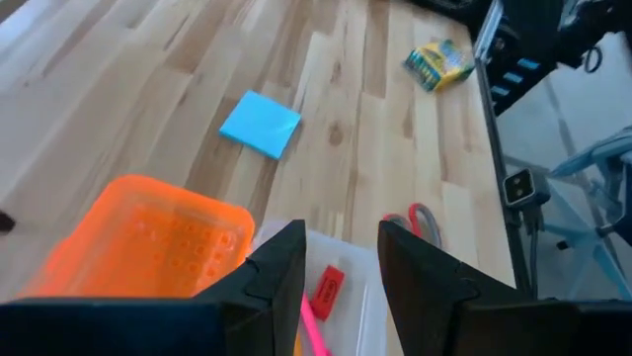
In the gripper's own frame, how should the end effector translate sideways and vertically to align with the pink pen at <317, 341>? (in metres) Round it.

0.01 metres left / 0.18 metres down

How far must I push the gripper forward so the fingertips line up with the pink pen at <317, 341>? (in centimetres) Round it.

~12 centimetres

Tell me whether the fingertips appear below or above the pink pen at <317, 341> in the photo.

above

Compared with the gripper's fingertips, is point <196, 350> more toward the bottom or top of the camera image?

bottom

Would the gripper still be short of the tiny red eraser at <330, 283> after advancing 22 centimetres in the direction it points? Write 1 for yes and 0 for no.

0

